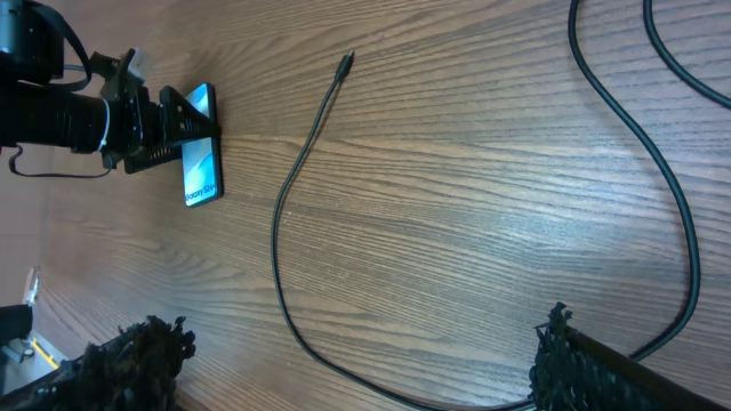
<question>Lateral offset direction of the phone relative to the TCP: left or right? Tell me briefly.</question>
<answer>Horizontally, the phone is offset from the gripper to the left.</answer>
<question>Measured only along the gripper's pointing direction, how far away from the fingertips is the phone, in metres? Tell me briefly.</question>
<answer>Along the gripper's pointing direction, the phone lies ahead of the fingertips by 0.39 m.</answer>
